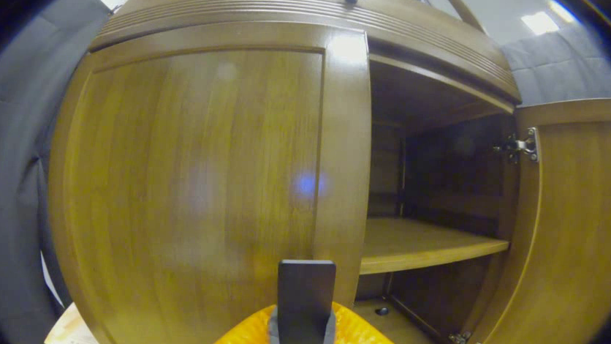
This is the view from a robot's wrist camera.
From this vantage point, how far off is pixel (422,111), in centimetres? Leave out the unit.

39.5

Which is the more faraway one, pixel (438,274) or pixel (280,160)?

pixel (438,274)

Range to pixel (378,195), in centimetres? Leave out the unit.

60.3

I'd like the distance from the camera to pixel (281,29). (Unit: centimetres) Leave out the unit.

16.2

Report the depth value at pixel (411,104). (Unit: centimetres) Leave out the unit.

36.4

